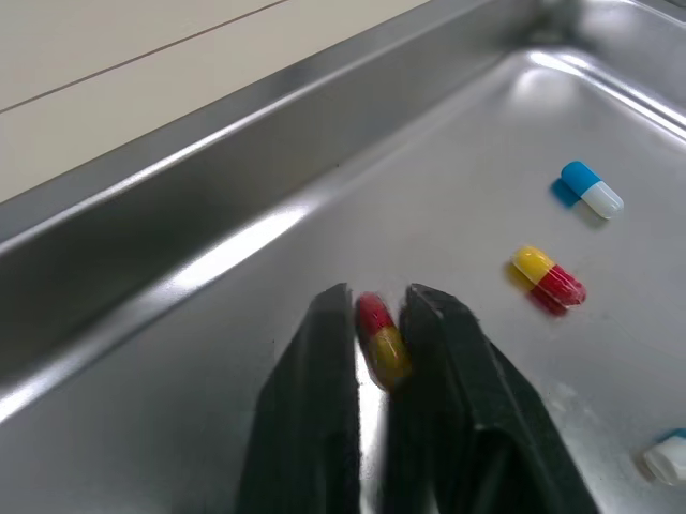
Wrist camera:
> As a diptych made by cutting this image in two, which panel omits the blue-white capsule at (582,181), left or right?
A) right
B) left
B) left
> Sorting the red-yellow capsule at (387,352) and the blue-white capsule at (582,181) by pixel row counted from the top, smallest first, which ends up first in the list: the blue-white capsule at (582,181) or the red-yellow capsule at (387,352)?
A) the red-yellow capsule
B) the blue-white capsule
B) the blue-white capsule
